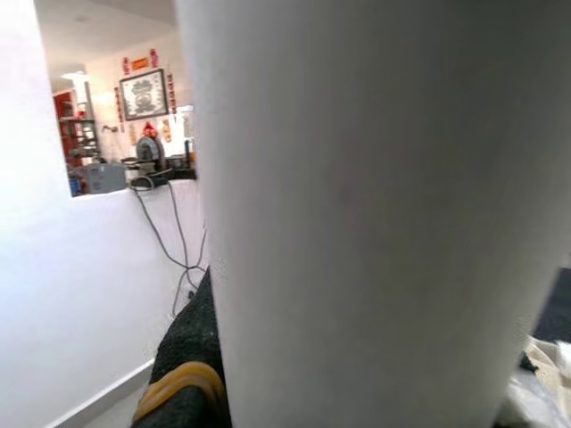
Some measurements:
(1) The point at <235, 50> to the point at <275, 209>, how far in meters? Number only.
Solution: 0.021
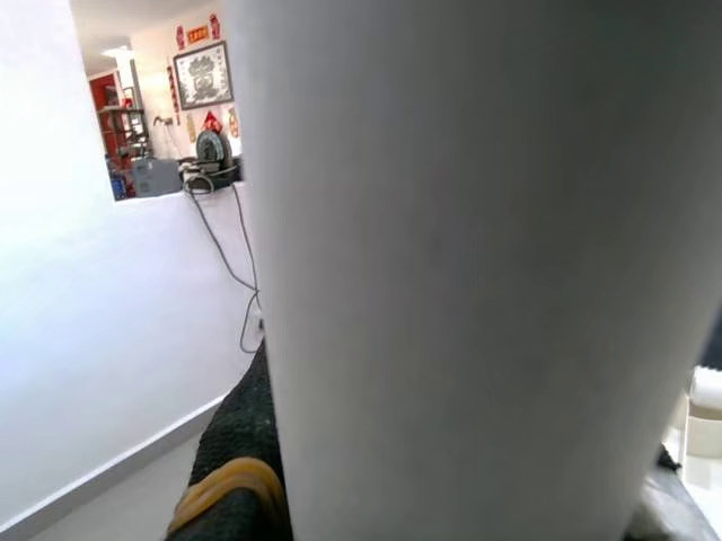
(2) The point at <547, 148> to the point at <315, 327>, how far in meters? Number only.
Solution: 0.032
